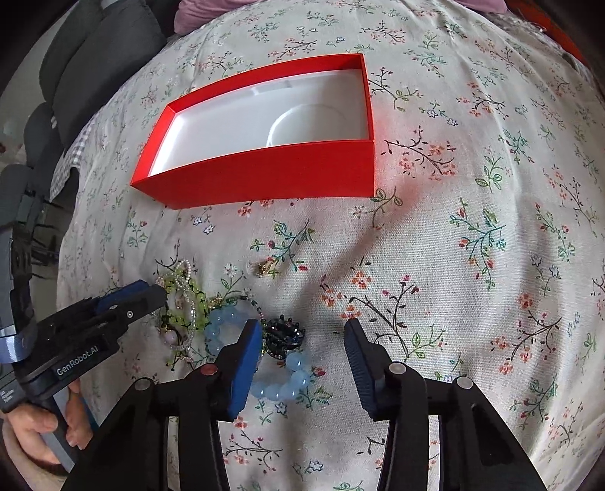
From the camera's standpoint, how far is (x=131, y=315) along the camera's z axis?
0.131 m

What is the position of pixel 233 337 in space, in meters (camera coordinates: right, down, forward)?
(-0.049, 0.049, 0.152)

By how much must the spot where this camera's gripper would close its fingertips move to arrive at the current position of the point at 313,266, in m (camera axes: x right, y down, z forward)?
(0.005, -0.036, 0.013)

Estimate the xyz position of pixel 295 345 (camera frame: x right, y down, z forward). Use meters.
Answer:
(-0.005, 0.047, 0.132)

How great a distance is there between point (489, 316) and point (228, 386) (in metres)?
0.144

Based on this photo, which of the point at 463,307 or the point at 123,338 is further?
the point at 123,338

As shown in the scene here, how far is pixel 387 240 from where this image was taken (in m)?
0.130

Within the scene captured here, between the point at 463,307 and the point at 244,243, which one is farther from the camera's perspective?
the point at 244,243

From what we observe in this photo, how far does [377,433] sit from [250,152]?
173 mm

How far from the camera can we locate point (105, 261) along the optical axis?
20.8 centimetres

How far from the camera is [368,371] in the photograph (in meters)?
0.076

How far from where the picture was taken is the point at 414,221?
0.418 ft

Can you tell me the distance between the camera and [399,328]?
4.70 inches

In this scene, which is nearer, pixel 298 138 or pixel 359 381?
pixel 359 381

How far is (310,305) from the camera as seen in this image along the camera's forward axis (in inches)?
5.42

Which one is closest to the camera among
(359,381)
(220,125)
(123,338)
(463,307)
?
(359,381)

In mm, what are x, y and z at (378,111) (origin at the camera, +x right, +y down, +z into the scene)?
(62, -127, 153)

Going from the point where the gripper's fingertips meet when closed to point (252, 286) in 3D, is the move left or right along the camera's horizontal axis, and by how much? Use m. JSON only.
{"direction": "left", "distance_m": 0.035}

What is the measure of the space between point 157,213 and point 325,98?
0.604 feet

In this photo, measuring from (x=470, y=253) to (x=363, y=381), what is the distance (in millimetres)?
100

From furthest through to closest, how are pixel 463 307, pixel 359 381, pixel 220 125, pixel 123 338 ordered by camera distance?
pixel 123 338 → pixel 220 125 → pixel 463 307 → pixel 359 381

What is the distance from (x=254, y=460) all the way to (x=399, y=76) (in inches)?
13.58

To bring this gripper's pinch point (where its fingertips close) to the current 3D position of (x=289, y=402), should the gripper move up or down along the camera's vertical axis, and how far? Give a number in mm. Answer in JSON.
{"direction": "down", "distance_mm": 52}

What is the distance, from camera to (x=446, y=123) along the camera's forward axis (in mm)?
134

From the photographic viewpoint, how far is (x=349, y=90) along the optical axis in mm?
120

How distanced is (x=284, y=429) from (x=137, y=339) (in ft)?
0.514

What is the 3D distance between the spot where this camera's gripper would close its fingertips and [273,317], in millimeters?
26
